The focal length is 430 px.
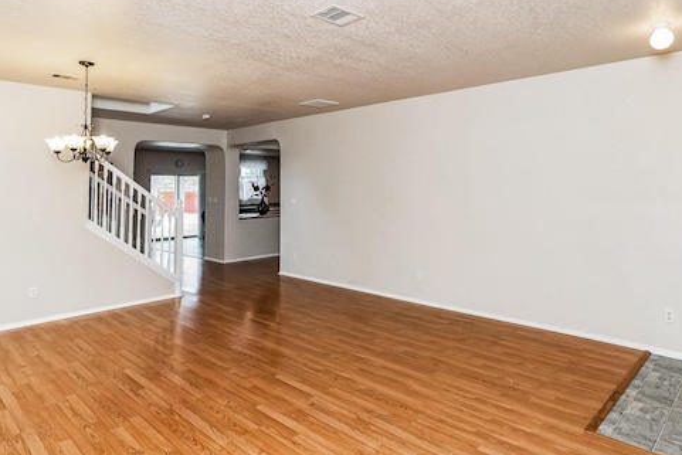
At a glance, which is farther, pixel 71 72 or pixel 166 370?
pixel 71 72

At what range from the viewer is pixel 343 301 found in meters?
6.04

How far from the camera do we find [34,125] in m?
5.31

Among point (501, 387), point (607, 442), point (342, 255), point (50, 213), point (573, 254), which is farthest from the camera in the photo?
point (342, 255)

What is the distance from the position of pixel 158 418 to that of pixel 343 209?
4.36 m

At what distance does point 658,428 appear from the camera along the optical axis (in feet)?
8.38

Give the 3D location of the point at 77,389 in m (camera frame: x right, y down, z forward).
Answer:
(-1.96, 1.22, 3.45)

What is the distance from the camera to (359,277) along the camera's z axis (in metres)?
6.62

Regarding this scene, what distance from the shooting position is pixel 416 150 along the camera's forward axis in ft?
18.9

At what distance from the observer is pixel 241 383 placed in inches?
135

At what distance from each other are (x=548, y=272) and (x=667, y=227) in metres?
1.19

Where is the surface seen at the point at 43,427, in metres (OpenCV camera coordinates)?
(-1.85, 1.26, 2.90)

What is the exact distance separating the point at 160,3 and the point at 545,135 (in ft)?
12.1

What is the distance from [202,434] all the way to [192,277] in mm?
5499

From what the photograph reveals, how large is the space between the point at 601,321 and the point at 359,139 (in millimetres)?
4035

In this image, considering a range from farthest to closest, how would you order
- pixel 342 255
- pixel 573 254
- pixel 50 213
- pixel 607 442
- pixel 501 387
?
pixel 342 255 > pixel 50 213 > pixel 573 254 > pixel 501 387 > pixel 607 442

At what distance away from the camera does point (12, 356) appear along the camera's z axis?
424 centimetres

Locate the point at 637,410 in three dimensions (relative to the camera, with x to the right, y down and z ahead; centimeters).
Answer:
(206, 127, 280)

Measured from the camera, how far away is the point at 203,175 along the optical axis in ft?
39.9

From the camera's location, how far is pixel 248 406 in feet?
10.1

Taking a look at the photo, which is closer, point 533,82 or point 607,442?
point 607,442

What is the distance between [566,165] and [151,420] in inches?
168

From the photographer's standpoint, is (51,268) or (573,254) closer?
(573,254)
